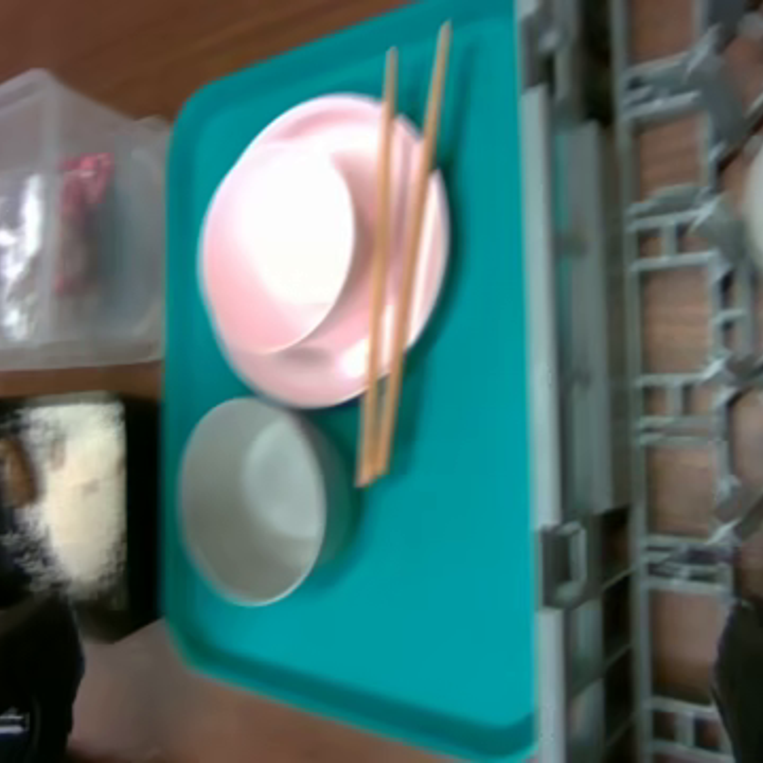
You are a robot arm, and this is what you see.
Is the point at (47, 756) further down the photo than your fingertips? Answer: Yes
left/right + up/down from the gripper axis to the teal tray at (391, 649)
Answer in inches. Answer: 0.2 in left / 9.4 in down
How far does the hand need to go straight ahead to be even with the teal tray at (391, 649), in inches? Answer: 8.9 in
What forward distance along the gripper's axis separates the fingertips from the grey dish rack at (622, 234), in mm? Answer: 233 mm
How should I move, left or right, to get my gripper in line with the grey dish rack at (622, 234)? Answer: Right
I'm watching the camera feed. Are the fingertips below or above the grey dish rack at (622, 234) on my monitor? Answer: Below
